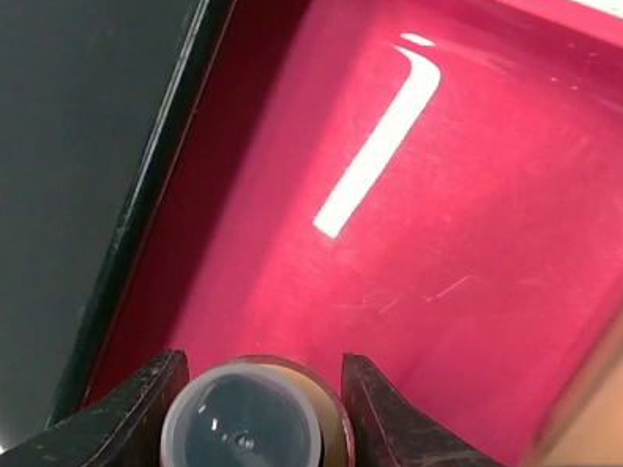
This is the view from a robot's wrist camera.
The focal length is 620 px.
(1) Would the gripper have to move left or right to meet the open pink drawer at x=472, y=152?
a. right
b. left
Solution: a.
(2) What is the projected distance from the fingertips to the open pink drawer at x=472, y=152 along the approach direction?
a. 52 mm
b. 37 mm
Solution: a.
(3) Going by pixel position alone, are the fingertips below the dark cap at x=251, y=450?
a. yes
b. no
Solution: b.
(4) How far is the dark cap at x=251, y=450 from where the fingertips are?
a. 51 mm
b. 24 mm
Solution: a.
